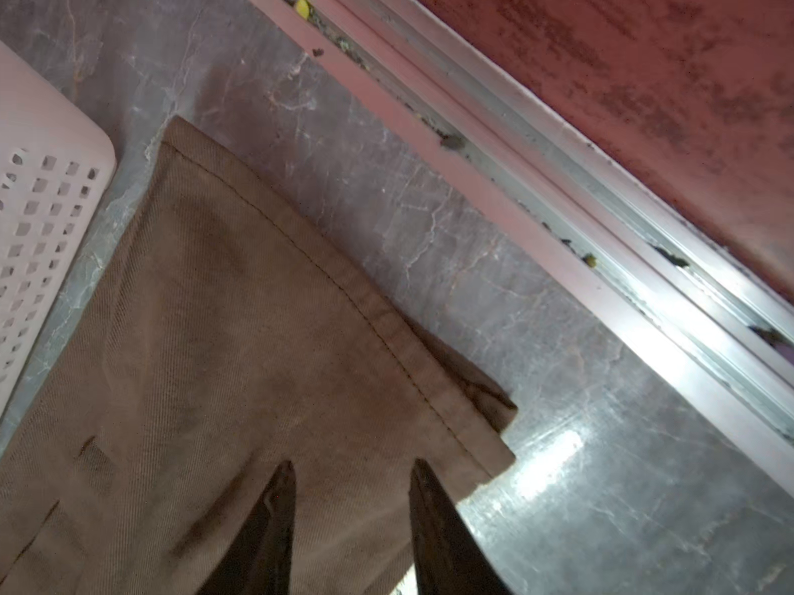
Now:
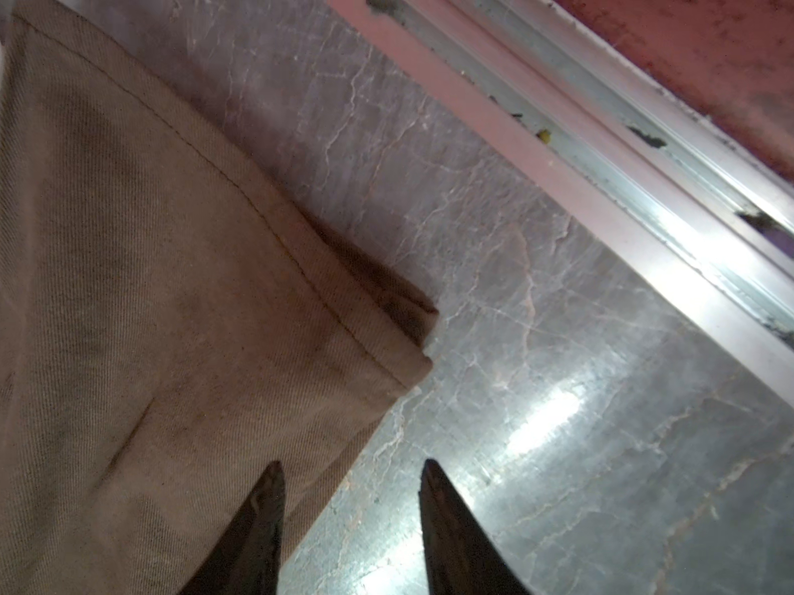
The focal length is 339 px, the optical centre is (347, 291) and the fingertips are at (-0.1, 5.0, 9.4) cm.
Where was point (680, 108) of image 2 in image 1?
[701, 239]
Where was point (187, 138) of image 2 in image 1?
[300, 246]
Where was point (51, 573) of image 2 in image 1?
out of view
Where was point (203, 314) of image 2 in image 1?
[298, 397]
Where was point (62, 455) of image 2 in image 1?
[148, 522]
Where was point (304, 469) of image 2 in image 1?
[387, 546]
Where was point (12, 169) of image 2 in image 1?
[136, 264]
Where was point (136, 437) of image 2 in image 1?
[227, 510]
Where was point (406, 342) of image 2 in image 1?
[490, 432]
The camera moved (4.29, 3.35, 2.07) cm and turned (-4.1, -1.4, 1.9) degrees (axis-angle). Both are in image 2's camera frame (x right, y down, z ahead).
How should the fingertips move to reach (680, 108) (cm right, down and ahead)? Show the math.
Same point in image 1: (701, 239)
Lens distortion: small, but non-square pixels can throw off triangulation
Estimated depth ≈ 16.0 cm
Right of the camera ≈ 15.8 cm
Down from the camera ≈ -8.1 cm
From the fingertips = (right, down, depth) - fingertips = (15.8, -8.1, 16.0) - (-0.1, 5.0, 9.4) = (15.9, -13.1, 6.6) cm
Is that point where the fingertips would close? no
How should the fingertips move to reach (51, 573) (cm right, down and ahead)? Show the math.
Same point in image 1: out of view, so can't triangulate
Estimated depth ≈ 17.6 cm
Right of the camera ≈ -15.4 cm
Down from the camera ≈ 13.8 cm
From the fingertips = (right, down, depth) - fingertips = (-15.4, 13.8, 17.6) - (-0.1, 5.0, 9.4) = (-15.3, 8.8, 8.2) cm
Is that point where the fingertips would close? no
